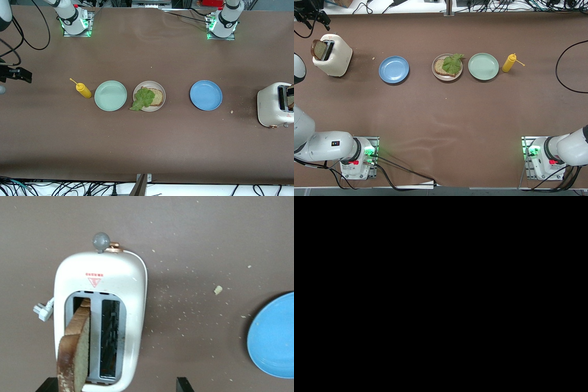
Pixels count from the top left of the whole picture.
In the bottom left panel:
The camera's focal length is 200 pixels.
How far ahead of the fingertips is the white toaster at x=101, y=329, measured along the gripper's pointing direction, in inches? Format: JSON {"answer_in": 5.1}
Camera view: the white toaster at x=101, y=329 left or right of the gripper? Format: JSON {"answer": "left"}
